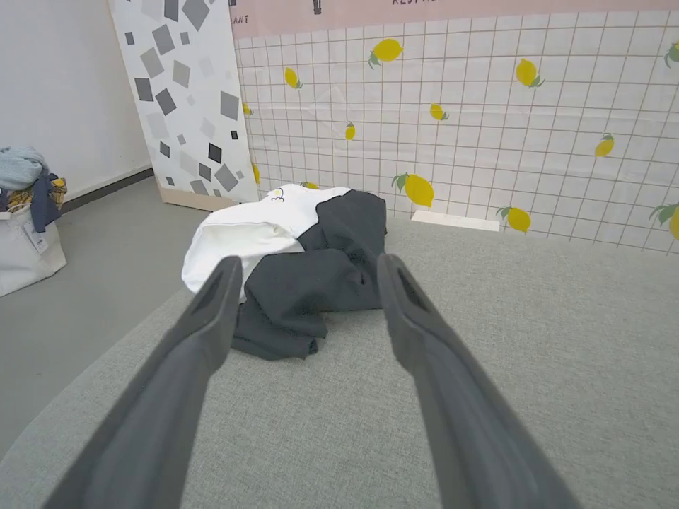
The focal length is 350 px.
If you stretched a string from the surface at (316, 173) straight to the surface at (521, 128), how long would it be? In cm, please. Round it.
~58 centimetres.
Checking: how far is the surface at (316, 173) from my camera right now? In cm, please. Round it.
~114 centimetres.
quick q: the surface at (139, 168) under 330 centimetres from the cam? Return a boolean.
True
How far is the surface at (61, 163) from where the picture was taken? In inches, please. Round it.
~57 inches.
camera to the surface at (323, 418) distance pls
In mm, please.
~262 millimetres.
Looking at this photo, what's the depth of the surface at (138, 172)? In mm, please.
~1817 millimetres.
